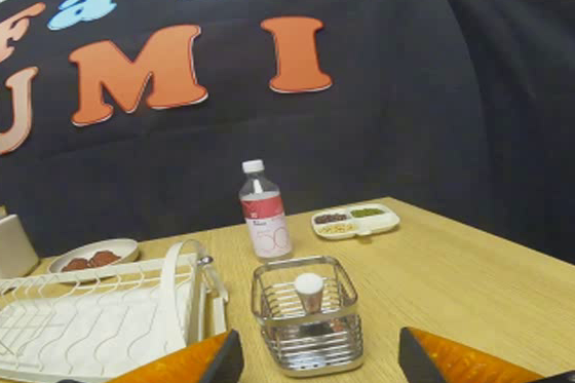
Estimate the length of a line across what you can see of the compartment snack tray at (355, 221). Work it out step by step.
True span: about 16.2 cm
Edges: (312, 227), (397, 214)
Apparent span = sqrt((397 - 312)^2 + (227 - 214)^2) = 86 px
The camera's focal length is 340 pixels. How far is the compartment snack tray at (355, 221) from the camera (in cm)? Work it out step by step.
Distance = focal length * true span / apparent span = 340 * 16.2 / 86 = 64.0 cm
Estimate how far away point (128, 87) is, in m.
0.634
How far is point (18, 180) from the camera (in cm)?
62.3
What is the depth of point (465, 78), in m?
0.780
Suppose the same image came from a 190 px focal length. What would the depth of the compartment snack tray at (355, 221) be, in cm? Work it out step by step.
Distance = focal length * true span / apparent span = 190 * 16.2 / 86 = 35.8 cm
